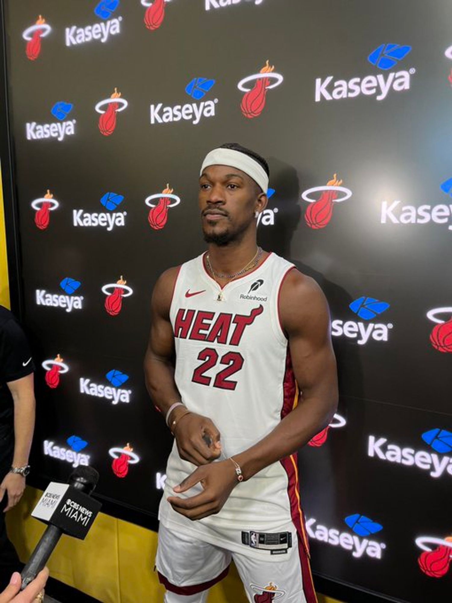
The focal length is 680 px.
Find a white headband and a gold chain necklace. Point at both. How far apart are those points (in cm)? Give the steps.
White headband: at (238, 164), depth ≈ 184.1 cm
Gold chain necklace: at (240, 272), depth ≈ 190.7 cm
Difference in the image plane ≈ 28.9 cm
Depth difference = 190.7 − 184.1 = 6.6 cm
Total distance = √(difference in the image plane² + depth difference²) = √(28.9² + 6.6²) = 29.6 cm
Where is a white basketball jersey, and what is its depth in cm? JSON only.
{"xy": [233, 393], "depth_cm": 185.3}
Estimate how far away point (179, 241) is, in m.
2.310
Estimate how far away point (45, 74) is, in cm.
254.3
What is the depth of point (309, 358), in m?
1.810
